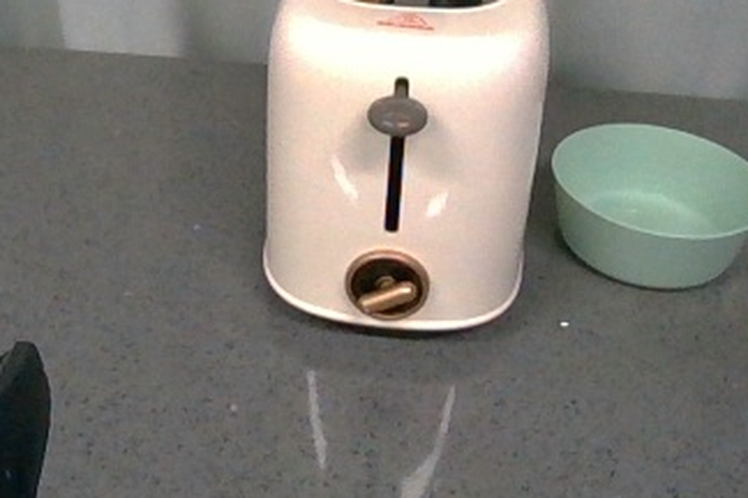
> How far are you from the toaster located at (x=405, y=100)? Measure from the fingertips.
10.8 in
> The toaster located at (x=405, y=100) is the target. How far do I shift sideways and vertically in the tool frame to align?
right: 0.9 in / down: 3.3 in
